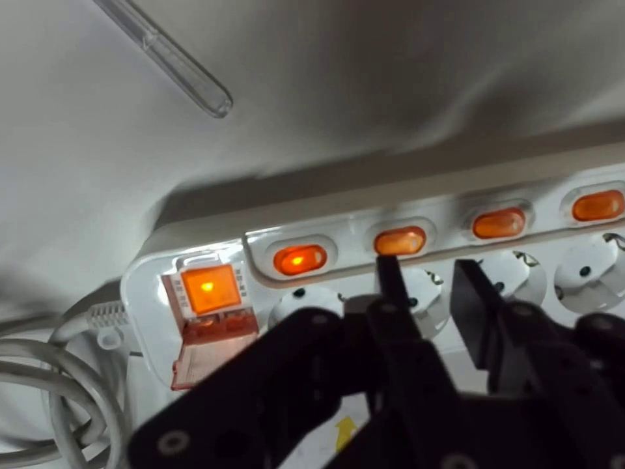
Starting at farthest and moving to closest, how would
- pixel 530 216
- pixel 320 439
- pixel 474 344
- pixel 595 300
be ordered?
1. pixel 320 439
2. pixel 595 300
3. pixel 530 216
4. pixel 474 344

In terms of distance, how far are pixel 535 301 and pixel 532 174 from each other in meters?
0.059

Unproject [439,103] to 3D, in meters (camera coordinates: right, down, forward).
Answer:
(0.058, -0.059, 0.213)

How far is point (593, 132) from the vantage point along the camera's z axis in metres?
0.220

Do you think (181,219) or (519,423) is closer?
(519,423)

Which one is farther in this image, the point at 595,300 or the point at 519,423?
the point at 595,300

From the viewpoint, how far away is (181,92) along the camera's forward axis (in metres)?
0.208

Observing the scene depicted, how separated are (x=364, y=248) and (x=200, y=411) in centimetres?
12.0

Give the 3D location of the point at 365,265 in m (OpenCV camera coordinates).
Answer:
(0.023, 0.013, 0.202)

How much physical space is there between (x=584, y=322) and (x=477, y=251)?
0.081 meters

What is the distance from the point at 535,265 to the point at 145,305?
6.61 inches

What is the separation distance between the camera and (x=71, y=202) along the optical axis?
0.738ft

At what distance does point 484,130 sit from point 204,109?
0.417 ft

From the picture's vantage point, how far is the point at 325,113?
0.700 feet

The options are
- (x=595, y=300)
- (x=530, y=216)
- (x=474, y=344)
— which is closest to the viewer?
(x=474, y=344)

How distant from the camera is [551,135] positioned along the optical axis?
0.220 meters

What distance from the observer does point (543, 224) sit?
19.4 cm

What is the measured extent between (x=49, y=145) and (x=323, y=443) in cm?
20.4

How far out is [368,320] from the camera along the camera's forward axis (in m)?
0.122

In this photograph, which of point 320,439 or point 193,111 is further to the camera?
point 320,439

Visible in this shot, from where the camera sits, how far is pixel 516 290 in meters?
0.217

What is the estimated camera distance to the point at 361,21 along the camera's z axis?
19.9cm

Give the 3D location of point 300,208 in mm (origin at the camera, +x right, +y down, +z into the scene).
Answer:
(-5, -12, 211)
